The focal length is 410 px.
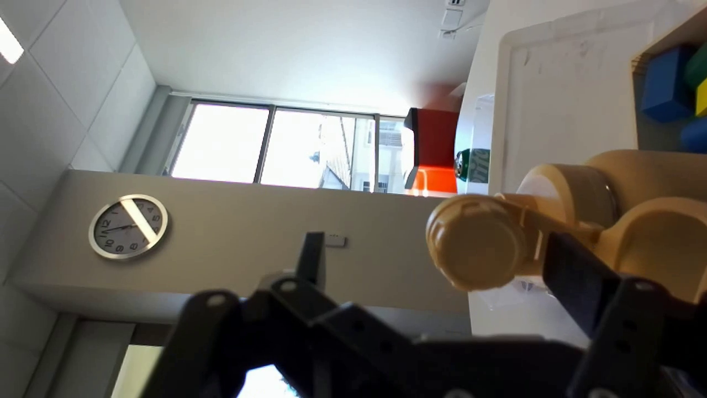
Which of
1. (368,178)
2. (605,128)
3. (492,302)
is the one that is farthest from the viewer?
(368,178)

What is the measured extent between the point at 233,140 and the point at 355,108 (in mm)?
1549

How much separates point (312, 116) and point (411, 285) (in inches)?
127.99

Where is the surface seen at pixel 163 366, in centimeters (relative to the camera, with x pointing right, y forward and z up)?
(-4.1, 8.6, -3.5)

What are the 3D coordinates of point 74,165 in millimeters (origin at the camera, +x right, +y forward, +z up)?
(-2282, 3286, 284)

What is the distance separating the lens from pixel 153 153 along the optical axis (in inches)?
172.32

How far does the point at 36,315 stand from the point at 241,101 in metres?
3.021

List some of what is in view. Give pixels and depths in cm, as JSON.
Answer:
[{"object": "bottle", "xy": [657, 165], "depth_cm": 23.3}, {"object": "round lid", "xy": [478, 244], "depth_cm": 21.3}]

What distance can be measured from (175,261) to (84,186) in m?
0.921

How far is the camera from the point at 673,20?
0.431 metres

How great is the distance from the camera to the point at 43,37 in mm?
2828

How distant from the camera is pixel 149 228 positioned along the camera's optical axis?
259.5 cm

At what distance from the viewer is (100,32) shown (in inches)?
136.33

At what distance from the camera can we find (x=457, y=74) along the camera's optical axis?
180.95 inches

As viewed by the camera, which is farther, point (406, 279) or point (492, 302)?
point (406, 279)

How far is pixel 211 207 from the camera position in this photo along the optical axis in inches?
108.23

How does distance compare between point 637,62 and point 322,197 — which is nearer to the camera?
point 637,62

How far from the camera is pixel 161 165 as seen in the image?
14.204 feet
